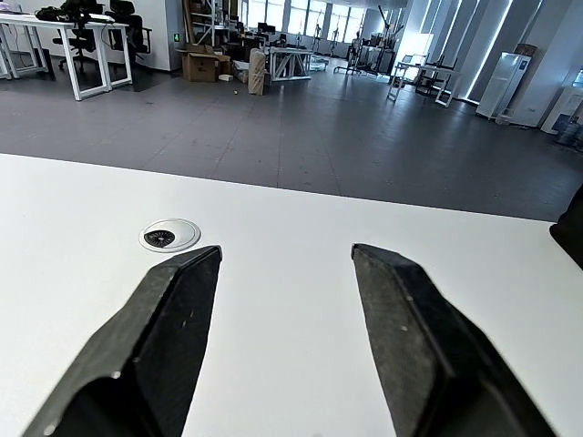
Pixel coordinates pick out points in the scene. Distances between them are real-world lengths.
The direct distance between pixel (160, 208) and pixel (119, 285) works out to 12.0 centimetres.
From the lens, pixel (174, 235) is about 28.8 centimetres away.
The camera is separated from pixel (359, 263) by 9.8 centimetres.
Of pixel (119, 285) and pixel (160, 208), the one farther from the camera is pixel (160, 208).
